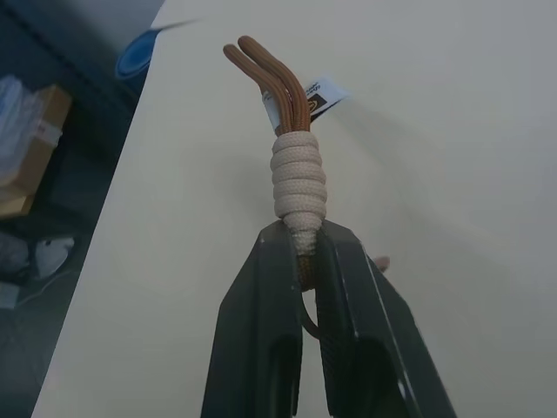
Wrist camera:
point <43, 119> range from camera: 92.0 cm
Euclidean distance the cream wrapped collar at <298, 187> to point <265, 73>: 4.5 cm
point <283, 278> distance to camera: 6.9 cm
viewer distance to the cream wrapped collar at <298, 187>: 9.6 cm
